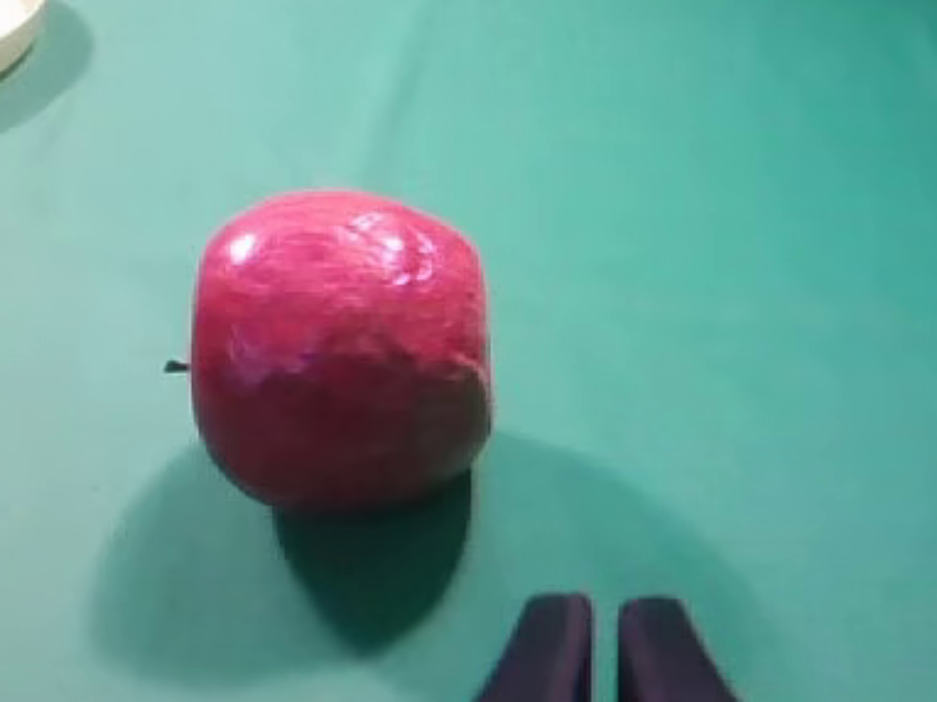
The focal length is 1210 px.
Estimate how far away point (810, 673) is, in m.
0.287
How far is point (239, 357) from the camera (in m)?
0.267
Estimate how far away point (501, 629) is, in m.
0.290
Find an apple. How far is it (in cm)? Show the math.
Pixel: (342, 352)
Endpoints: (331, 193), (345, 512)
Apparent size = √((345 - 331)² + (512 - 193)²) = 319 px
Actual size ≈ 7.6 cm
Depth = focal length · actual size / apparent size = 1210 · 7.6 / 319 = 28.8 cm
